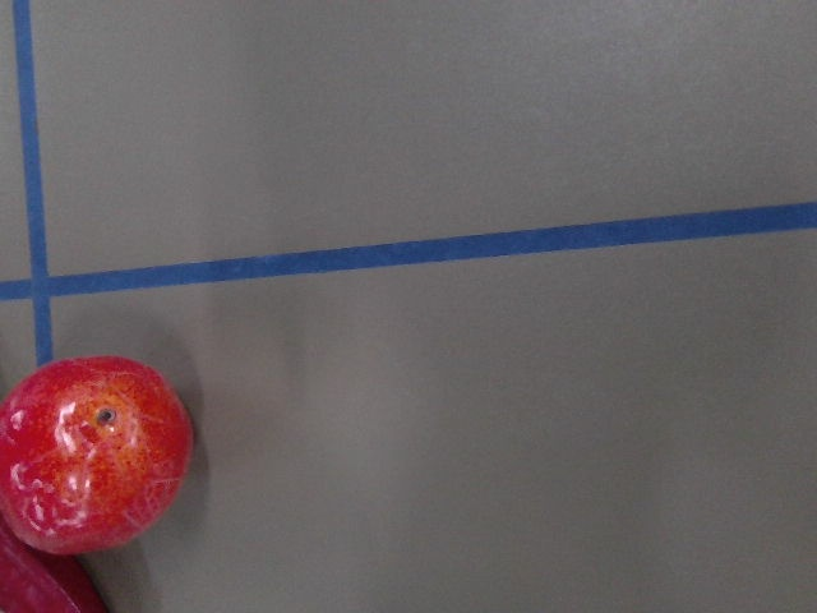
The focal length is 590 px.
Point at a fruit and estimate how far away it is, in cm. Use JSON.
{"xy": [93, 452], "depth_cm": 21.3}
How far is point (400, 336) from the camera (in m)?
0.257
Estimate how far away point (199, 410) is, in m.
0.278
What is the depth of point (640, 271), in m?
0.236
